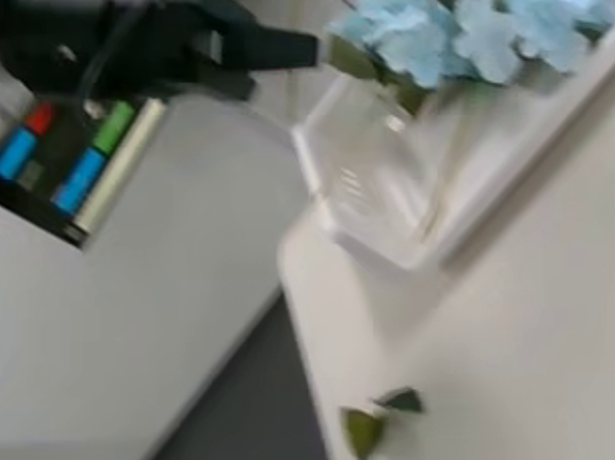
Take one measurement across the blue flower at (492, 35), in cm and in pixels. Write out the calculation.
Real span ≈ 5.6 cm
Edges: (457, 37), (516, 34)
Apparent span = √((516 − 457)² + (37 − 34)²) = 59 px
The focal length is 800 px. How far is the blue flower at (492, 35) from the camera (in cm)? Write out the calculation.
Distance from the camera = focal length × real span / apparent span = 800 × 5.6 / 59 = 75.9 cm
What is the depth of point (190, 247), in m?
2.546
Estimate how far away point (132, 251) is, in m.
2.475
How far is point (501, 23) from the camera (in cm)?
70.0
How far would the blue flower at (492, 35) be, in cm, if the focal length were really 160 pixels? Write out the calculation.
Distance from the camera = focal length × real span / apparent span = 160 × 5.6 / 59 = 15.2 cm
